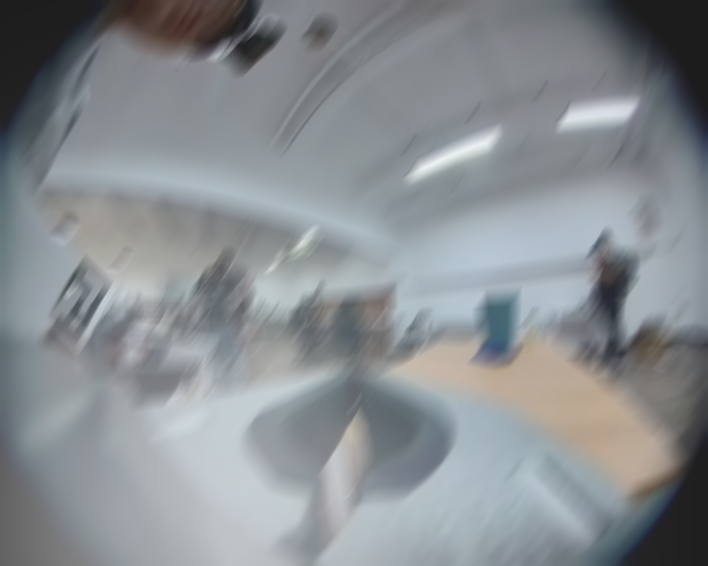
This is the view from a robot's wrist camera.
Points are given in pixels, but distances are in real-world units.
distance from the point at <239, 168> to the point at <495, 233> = 4.03 meters
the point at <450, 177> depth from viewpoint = 2.58 meters
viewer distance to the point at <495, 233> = 2.40 meters
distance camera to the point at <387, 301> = 4.18 meters
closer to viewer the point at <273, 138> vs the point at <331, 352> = the point at <273, 138>
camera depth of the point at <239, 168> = 1.54 meters
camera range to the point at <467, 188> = 2.57 meters
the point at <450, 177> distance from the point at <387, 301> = 3.10 meters
